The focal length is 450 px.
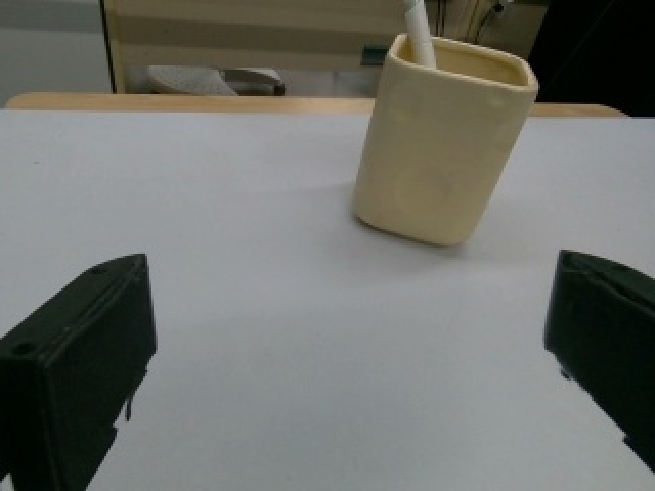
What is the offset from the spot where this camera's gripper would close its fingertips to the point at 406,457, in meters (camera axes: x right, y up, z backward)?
(0.029, -0.079, -0.069)

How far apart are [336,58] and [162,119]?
1264mm

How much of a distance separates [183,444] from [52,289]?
0.369 feet

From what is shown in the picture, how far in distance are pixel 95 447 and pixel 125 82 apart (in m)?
1.46

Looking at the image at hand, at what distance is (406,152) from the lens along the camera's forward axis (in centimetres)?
26.1

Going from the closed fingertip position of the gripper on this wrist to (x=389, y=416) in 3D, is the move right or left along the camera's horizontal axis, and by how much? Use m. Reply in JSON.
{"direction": "right", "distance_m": 0.024}

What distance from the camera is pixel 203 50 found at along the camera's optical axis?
52.95 inches

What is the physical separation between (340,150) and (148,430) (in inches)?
11.16

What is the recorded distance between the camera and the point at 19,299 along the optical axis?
0.21 meters

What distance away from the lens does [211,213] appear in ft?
0.95

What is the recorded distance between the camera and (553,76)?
1435mm

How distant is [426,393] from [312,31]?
1441mm

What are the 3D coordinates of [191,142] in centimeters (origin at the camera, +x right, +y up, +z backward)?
(-11.4, 8.6, -36.3)

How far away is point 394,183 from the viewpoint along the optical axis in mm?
275

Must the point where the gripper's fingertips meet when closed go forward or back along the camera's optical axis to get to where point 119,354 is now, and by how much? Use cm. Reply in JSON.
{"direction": "back", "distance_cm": 3.9}

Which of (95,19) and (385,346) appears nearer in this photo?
(385,346)

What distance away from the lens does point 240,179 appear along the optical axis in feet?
1.08

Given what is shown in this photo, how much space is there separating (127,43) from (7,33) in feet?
0.98

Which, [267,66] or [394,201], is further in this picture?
[267,66]

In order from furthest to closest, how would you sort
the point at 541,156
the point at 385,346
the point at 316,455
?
the point at 541,156
the point at 385,346
the point at 316,455

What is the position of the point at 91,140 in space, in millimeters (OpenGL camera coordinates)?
(-188, 84, -341)

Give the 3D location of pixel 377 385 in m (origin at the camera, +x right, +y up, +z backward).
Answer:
(0.023, -0.065, -0.208)

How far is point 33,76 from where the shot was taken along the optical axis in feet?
3.90

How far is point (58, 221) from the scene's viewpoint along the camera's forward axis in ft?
0.85

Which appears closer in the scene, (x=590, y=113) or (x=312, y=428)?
(x=312, y=428)

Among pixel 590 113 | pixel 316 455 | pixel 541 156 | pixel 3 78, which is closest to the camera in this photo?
pixel 316 455

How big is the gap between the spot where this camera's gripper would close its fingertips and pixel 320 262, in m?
0.16
